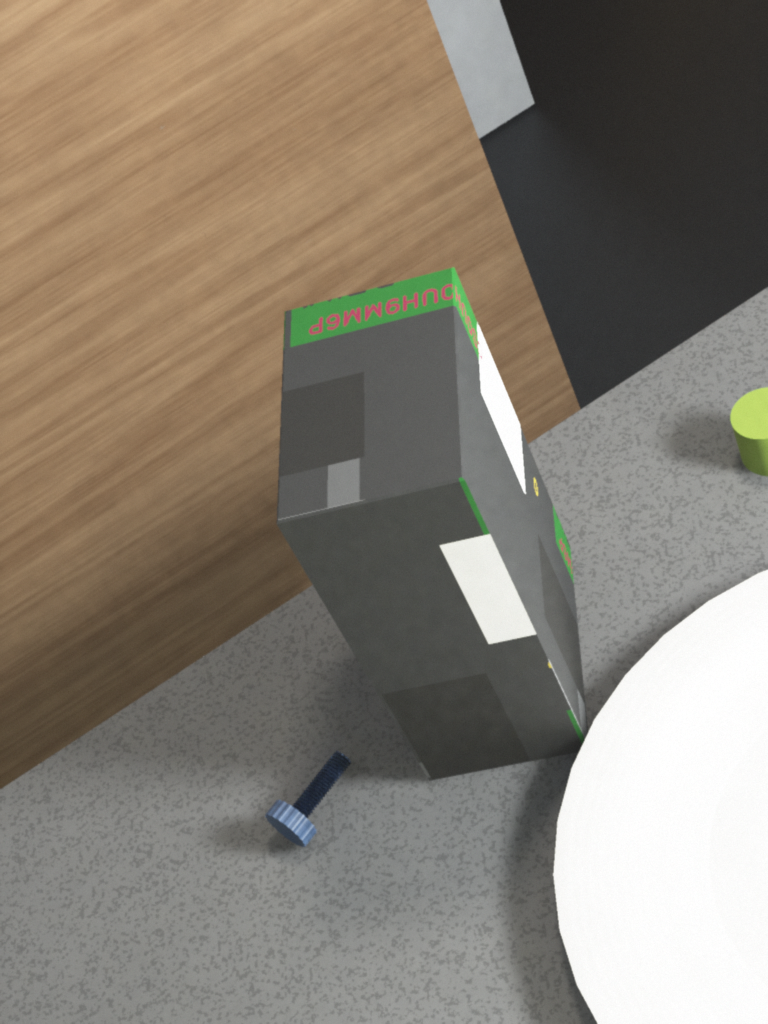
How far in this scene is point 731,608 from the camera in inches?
27.12

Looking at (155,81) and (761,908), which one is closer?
(761,908)

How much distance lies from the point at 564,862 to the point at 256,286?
56.5cm

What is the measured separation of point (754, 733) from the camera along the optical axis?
0.663 meters

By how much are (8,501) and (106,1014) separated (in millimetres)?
507

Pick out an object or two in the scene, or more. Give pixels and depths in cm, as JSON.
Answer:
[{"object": "box", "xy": [429, 526], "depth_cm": 58.9}]

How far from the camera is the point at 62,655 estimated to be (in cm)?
123.0

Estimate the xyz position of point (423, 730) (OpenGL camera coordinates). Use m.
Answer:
(0.014, -0.079, -0.675)

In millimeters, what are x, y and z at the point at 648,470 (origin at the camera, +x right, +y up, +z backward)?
(108, 17, -762)

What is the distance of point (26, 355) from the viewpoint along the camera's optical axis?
42.53 inches

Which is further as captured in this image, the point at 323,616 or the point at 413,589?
the point at 323,616

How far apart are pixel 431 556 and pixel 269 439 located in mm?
613

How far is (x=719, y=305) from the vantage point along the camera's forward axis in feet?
5.780

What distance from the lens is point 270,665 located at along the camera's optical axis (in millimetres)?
763

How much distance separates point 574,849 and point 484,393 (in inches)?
6.35

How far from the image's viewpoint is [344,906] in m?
0.679

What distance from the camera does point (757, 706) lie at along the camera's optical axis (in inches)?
26.26
